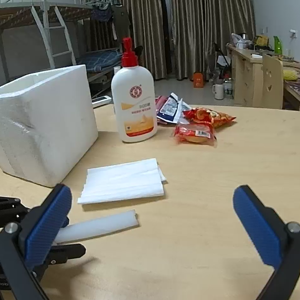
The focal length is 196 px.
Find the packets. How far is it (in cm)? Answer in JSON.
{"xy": [199, 128], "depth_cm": 35.5}
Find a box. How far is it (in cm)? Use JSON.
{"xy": [40, 122], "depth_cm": 23.5}
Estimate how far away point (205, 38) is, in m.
3.04
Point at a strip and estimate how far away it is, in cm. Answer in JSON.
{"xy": [100, 225], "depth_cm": 20.1}
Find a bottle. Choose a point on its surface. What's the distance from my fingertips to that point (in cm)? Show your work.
Where the fingertips would meet: at (153, 183), depth ≈ 12.9 cm
Bottle: at (134, 104), depth ≈ 33.9 cm
Ahead = object depth − fingertip depth = 33.9 − 12.9 = 21.0 cm
Right of the fingertips ≈ -3.1 cm
Down from the fingertips ≈ -8.1 cm
Total distance = √(ahead² + right² + down²) = √(21.0² + (-3.1)² + (-8.1)²) = 22.7 cm
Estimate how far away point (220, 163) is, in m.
0.30
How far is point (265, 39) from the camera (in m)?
2.11
